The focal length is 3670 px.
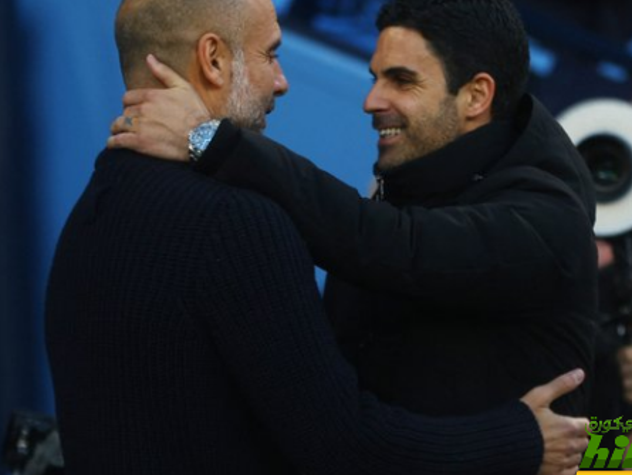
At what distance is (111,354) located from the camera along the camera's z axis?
605 cm

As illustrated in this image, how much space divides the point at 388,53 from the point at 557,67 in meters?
4.62

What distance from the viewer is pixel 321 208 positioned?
606cm

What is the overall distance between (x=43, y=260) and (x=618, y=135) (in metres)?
3.39

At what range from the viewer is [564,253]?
20.7 ft

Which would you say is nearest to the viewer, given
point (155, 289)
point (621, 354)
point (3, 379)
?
point (155, 289)

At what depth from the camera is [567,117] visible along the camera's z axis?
9.08 metres

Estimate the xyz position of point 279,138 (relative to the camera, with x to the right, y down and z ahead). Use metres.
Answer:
(-0.12, -0.31, 11.56)

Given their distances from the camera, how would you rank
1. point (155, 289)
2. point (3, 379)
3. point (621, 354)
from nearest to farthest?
point (155, 289) → point (621, 354) → point (3, 379)

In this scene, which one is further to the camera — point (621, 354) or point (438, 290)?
point (621, 354)

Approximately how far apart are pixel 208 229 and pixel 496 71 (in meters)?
1.03

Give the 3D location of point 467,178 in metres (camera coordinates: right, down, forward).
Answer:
(0.27, -0.11, 6.59)

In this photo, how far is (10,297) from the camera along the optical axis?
1163cm

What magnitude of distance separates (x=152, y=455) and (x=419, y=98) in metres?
1.12

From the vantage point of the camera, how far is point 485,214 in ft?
20.5

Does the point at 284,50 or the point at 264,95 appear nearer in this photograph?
the point at 264,95

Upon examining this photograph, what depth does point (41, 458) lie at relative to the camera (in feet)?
23.4

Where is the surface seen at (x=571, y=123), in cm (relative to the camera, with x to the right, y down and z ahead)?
(63, -28, 903)

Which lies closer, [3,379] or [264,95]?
[264,95]

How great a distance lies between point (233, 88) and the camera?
252 inches

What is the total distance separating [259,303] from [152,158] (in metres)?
0.45

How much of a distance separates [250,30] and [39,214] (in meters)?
5.47

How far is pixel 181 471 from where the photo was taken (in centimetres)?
602
